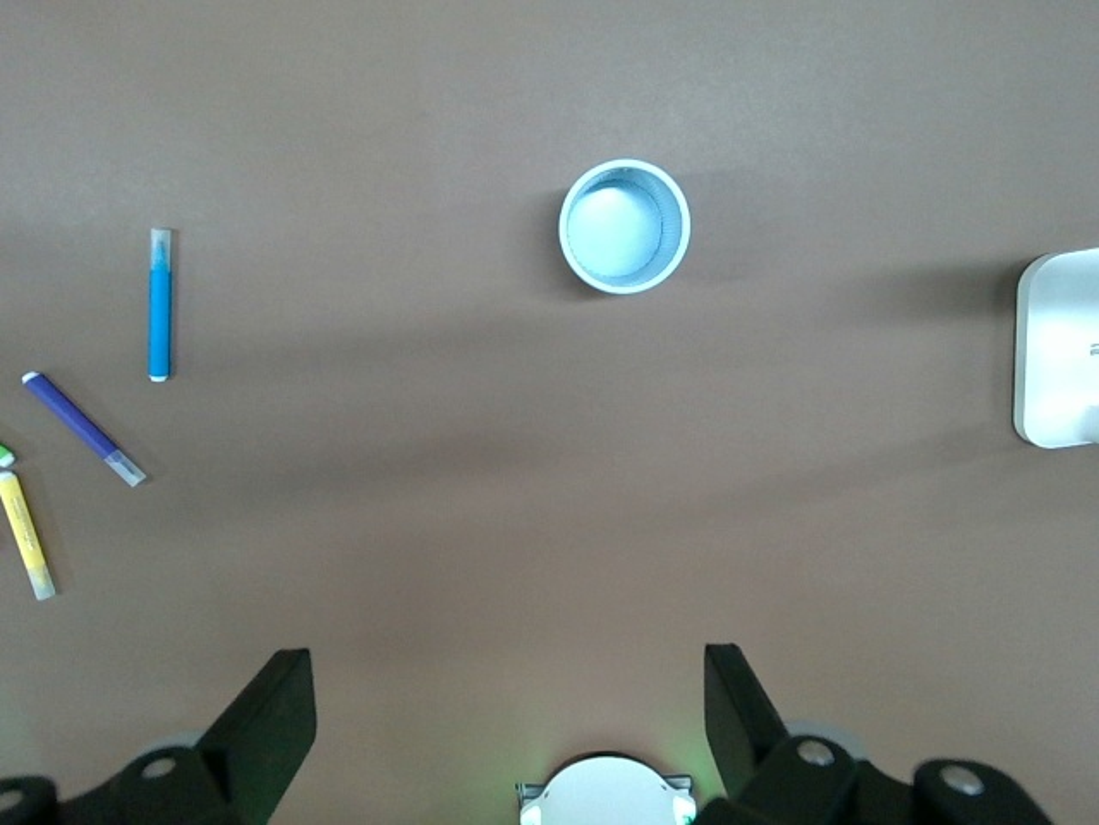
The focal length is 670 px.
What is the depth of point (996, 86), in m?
0.511
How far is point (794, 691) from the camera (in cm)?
67.3
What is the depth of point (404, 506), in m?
0.624
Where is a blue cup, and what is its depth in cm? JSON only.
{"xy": [622, 227], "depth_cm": 54.2}
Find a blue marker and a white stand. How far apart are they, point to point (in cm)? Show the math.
Blue marker: at (162, 305), depth: about 56.7 cm
White stand: at (1058, 354), depth: about 55.6 cm
Offset across the image: about 76.5 cm
Depth offset = 56.7 - 55.6 = 1.1 cm
Straight-line distance = sqrt(offset across the image^2 + depth offset^2) = sqrt(76.5^2 + 1.1^2) = 76.5 cm
